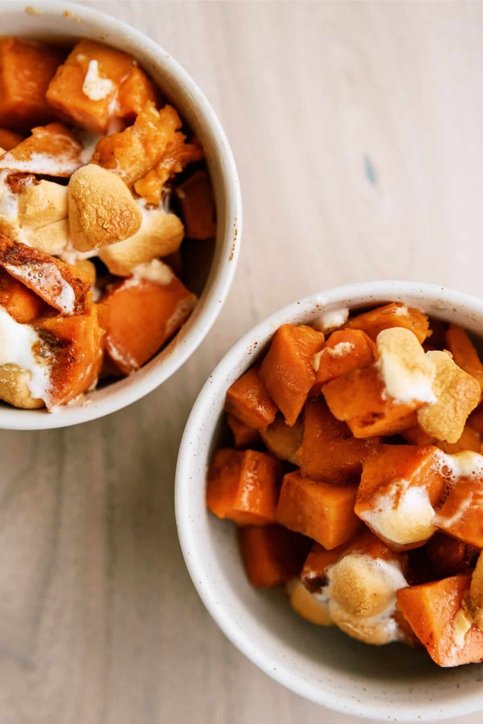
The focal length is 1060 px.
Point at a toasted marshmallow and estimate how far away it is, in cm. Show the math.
Location: (404, 366)
Edges: (388, 329), (418, 401)
Size in the image = √((418 − 388)² + (401 − 329)²) = 78 px
Actual size ≈ 1.7 cm
Distance from the camera = focal length × actual size ÷ size in the image = 1060 × 1.7 ÷ 78 = 23.1 cm
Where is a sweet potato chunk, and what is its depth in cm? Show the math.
Location: (98, 87)
Edges: (48, 90), (152, 85)
Size in the image = √((152 − 48)² + (90 − 85)²) = 104 px
Actual size ≈ 2.5 cm
Distance from the camera = focal length × actual size ÷ size in the image = 1060 × 2.5 ÷ 104 = 25.5 cm
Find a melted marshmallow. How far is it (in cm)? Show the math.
Location: (402, 513)
Edges: (360, 512), (434, 514)
Size in the image = √((434 − 360)² + (514 − 512)²) = 74 px
Actual size ≈ 1.6 cm
Distance from the camera = focal length × actual size ÷ size in the image = 1060 × 1.6 ÷ 74 = 22.9 cm
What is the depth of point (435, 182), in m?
0.30
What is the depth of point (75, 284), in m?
0.25
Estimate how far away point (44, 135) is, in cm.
25.2
